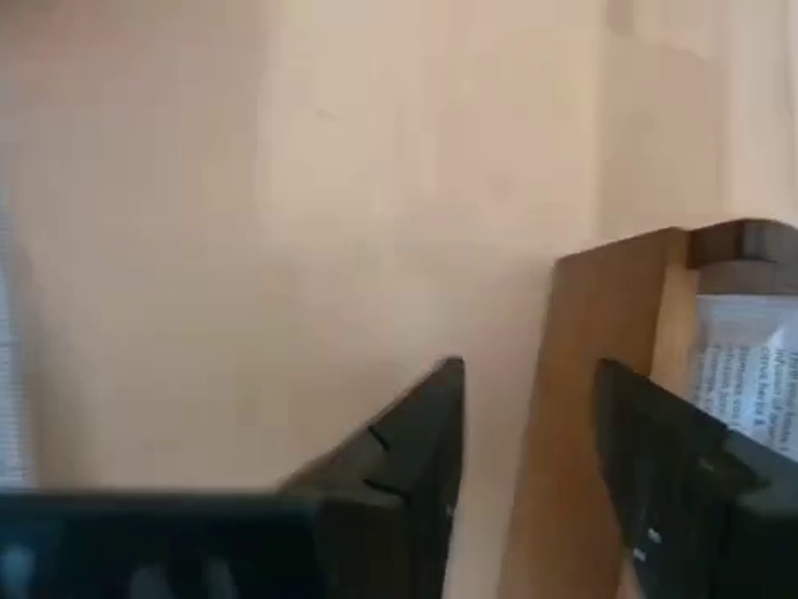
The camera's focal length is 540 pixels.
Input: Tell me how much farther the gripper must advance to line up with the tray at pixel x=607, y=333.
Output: 11 millimeters
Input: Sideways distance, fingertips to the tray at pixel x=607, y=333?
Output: 19 millimeters to the right
